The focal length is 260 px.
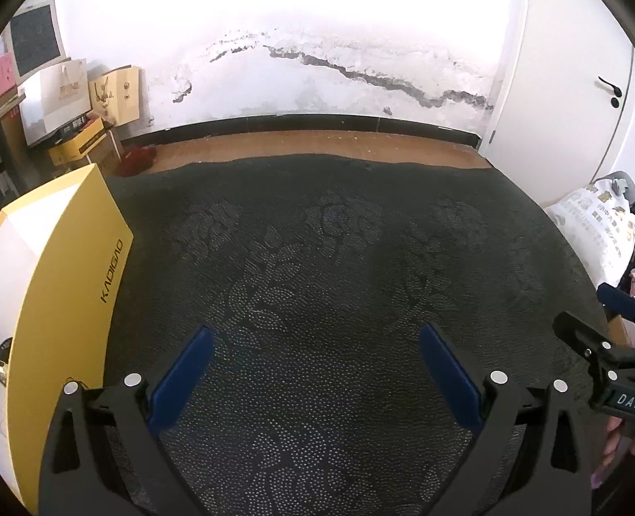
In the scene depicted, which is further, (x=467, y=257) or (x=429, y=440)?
(x=467, y=257)

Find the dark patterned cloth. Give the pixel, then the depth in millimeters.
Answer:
(333, 275), 237 millimeters

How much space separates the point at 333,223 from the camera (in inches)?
10.96

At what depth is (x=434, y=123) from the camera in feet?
4.605

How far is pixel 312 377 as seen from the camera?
6.96 inches

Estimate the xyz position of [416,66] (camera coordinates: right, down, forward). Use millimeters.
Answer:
(588, -1115, 1095)

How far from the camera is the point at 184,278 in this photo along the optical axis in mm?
222

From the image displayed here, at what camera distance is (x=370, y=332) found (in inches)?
7.98

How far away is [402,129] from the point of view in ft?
4.689

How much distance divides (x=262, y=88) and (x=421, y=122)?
101.8 centimetres

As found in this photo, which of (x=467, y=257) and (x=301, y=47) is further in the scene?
(x=301, y=47)

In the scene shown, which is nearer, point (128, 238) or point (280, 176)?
point (128, 238)

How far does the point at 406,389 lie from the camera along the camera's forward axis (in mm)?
172

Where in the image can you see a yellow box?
(63, 291)

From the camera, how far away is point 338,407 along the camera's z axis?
0.536 ft

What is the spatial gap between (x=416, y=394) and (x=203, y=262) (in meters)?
0.227

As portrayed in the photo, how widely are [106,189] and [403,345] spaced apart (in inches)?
12.49

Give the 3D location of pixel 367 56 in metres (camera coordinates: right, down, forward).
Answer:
(0.280, -1.106, 1.060)

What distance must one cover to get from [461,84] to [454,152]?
0.491 metres
